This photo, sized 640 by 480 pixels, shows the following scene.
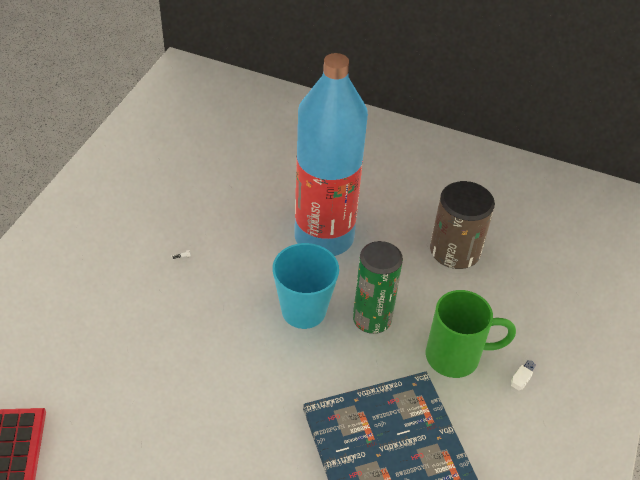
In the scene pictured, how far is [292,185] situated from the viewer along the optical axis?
1326mm

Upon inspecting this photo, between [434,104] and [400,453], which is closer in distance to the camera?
[400,453]

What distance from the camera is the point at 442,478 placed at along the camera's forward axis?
1.001m

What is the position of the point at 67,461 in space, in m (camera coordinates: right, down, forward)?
(-0.295, 0.259, 1.011)

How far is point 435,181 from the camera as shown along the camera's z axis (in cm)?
134.5

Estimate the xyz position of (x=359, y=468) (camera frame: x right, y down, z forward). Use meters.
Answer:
(0.046, 0.266, 1.005)

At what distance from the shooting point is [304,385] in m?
1.092

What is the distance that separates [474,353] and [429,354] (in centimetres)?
6.4

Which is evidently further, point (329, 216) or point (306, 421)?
point (329, 216)

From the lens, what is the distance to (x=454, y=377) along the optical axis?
110.8 cm

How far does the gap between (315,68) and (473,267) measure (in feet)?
1.485

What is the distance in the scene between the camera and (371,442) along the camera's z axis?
3.371ft

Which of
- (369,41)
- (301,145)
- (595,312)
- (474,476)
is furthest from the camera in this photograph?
(369,41)

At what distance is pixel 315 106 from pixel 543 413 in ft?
1.561

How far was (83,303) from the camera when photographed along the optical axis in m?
1.162

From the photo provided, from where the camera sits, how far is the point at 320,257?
1135mm

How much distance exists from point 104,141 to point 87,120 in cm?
139.2

